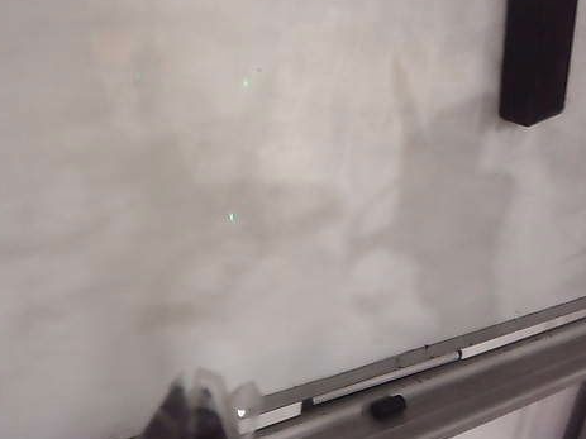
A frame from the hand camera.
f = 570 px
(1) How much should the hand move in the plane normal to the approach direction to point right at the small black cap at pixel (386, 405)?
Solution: Move the gripper 14.7 cm to the right and 26.7 cm down.
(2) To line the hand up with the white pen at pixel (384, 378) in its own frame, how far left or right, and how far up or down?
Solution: The in-plane displacement from the gripper axis to the white pen at pixel (384, 378) amounts to 14.8 cm to the right and 26.0 cm down.
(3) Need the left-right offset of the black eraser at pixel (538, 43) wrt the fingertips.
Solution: Maybe 23.9 cm to the right.
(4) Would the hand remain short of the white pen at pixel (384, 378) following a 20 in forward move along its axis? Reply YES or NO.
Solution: NO.
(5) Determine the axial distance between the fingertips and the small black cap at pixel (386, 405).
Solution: 23.9 cm ahead.
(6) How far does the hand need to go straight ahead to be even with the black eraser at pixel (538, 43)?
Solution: 30.3 cm in the pointing direction.
